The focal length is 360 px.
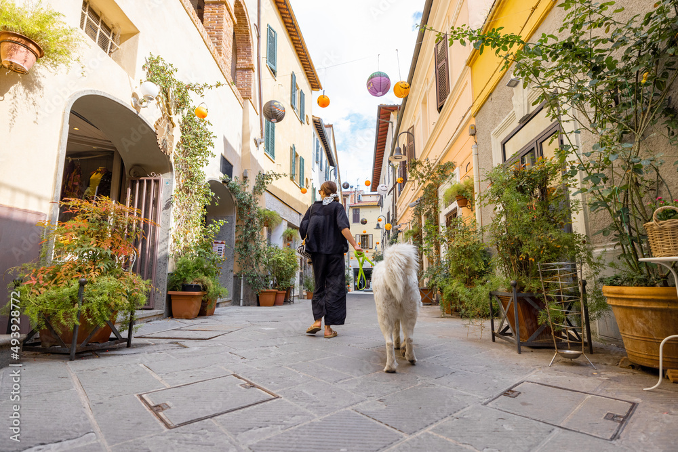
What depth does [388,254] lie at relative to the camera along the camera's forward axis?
2750mm

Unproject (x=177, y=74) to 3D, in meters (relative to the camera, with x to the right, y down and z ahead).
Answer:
(-2.63, -2.47, 5.90)

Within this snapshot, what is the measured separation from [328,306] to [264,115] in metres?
7.41

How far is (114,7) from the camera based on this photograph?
4.48m

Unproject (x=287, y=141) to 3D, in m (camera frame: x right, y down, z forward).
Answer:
(-1.88, -3.08, 13.32)

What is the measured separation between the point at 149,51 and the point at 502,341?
19.4 ft

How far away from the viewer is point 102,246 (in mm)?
2941

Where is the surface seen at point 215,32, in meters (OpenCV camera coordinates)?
(-2.77, -4.34, 8.13)

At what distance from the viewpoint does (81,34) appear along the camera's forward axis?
3742 millimetres

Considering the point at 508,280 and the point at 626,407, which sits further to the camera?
the point at 508,280

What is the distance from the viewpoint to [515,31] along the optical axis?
5.17 m

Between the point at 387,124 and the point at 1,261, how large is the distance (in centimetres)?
1888

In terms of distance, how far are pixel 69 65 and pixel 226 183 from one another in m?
4.48

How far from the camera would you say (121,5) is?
4543 mm

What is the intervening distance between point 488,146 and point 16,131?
6.13m

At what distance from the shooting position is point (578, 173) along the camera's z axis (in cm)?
364

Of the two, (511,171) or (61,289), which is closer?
(61,289)

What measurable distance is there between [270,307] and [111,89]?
5.77 meters

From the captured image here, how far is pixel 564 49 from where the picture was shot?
278cm

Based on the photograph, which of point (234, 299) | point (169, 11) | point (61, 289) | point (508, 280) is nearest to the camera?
point (61, 289)

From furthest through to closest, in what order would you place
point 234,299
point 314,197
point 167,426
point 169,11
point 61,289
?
point 314,197, point 234,299, point 169,11, point 61,289, point 167,426

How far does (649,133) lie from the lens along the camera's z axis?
2.82 m

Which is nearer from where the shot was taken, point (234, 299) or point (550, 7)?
point (550, 7)
